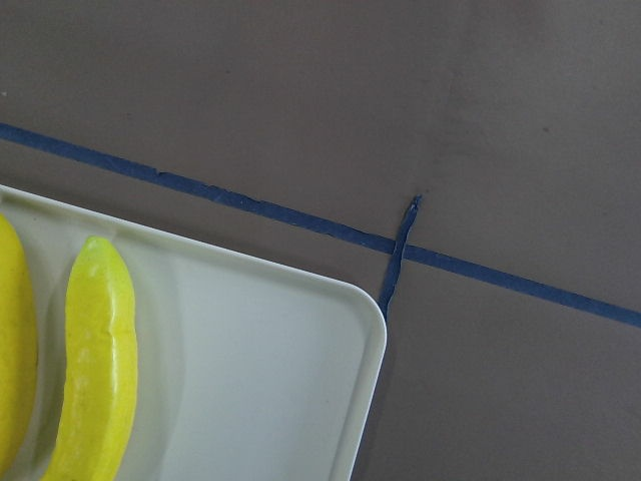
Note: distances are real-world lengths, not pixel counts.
dist the spot at (46,83) to the spot at (407,93)? Answer: roughly 23.9 cm
camera to the spot at (46,83) distance pls Answer: roughly 30.3 cm
is the spot at (183,328) further away than 70 cm from cam Answer: no
Find the depth of the spot at (407,93). Answer: roughly 32.1 cm
